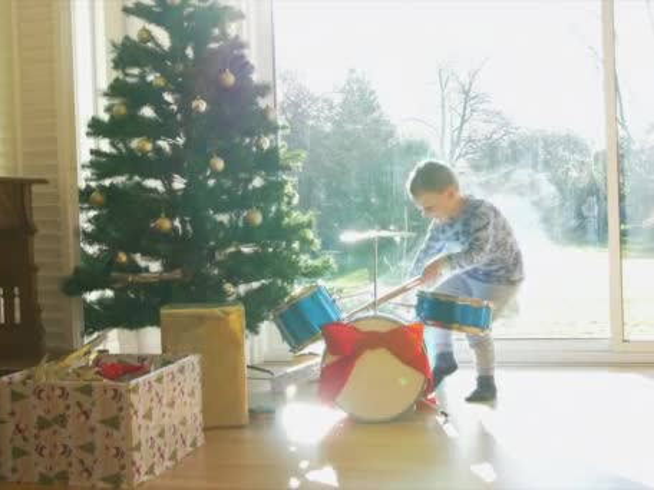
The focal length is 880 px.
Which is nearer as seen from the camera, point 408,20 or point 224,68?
point 224,68

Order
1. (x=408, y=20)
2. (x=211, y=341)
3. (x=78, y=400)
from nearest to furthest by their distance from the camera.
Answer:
1. (x=78, y=400)
2. (x=211, y=341)
3. (x=408, y=20)

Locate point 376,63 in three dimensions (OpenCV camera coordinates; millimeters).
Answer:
(225, -826, 3987)

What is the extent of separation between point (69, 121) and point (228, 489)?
5.61 ft

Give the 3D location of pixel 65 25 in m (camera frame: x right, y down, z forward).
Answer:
(-0.99, -0.84, 3.36)

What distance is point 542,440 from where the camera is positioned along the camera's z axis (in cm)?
261

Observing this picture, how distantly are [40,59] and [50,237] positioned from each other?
68cm

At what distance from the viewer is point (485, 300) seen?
3.23 meters

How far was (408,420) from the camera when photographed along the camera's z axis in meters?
2.90

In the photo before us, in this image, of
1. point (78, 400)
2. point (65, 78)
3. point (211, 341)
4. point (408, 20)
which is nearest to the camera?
point (78, 400)

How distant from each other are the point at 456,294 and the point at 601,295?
0.91 meters

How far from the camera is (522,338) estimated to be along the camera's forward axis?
3897 mm

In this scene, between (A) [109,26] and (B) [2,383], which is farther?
(A) [109,26]

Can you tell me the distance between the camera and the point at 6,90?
3.32 meters

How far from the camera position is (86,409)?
92.8 inches

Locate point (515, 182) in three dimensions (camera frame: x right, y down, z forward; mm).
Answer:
(836, -277, 3863)

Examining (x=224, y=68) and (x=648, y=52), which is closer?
(x=224, y=68)

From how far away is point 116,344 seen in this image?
3594 millimetres

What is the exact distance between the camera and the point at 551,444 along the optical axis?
256 cm

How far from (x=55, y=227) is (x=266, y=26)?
1359mm

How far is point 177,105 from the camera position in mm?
3103

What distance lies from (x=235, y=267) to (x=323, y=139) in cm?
114

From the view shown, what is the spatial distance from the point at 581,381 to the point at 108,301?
1830 millimetres
